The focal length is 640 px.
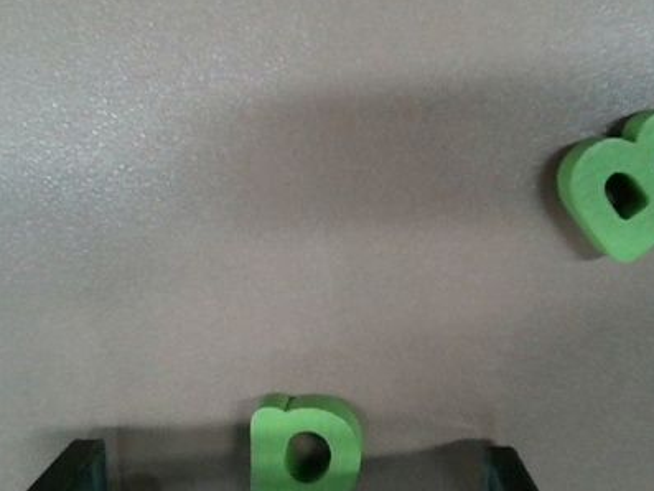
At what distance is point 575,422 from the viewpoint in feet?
0.48

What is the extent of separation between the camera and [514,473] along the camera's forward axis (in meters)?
0.13

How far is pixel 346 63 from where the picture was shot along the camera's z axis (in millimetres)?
136

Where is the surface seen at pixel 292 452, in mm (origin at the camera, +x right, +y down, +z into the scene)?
(-8, 48, 149)

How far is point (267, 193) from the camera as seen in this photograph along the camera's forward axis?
14.1cm

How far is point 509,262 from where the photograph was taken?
14.2 centimetres

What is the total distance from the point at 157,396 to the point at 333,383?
1.62 inches

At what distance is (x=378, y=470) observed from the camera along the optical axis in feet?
0.49

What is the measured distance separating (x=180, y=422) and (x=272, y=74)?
0.271ft

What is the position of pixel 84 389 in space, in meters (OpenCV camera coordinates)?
(-0.056, 0.034, 0.150)

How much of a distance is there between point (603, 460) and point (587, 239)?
0.172 ft

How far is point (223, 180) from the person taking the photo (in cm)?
14.1

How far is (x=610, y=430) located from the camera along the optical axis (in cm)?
14.7

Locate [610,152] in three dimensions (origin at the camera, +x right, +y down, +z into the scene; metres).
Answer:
(0.058, -0.019, 0.129)

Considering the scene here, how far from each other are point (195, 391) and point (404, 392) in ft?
0.16

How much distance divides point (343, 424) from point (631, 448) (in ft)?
0.22

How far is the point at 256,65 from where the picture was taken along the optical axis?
0.448 feet

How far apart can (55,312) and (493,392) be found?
0.335 feet
